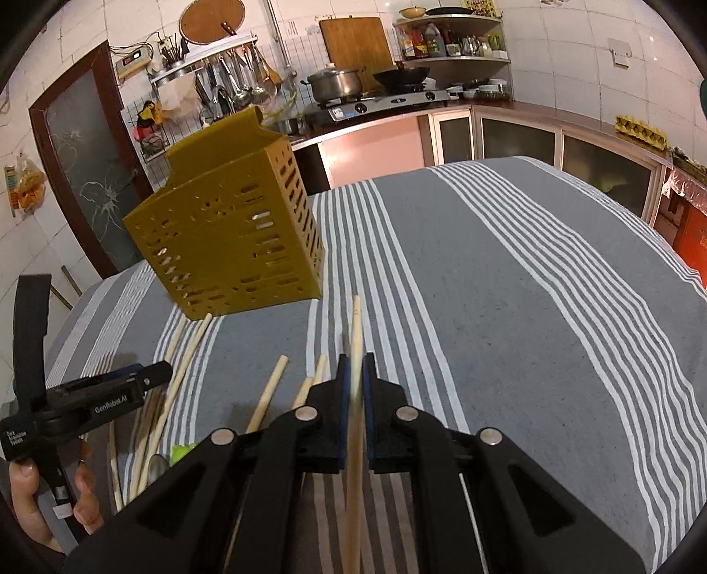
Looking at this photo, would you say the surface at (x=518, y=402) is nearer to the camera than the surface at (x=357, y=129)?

Yes

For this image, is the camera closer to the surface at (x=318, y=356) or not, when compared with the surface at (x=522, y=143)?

Yes

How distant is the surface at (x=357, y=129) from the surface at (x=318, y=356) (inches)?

41.6

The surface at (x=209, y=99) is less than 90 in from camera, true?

Yes

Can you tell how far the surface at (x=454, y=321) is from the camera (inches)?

6.9

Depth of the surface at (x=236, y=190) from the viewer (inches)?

6.5

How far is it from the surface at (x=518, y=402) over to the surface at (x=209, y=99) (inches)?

63.3

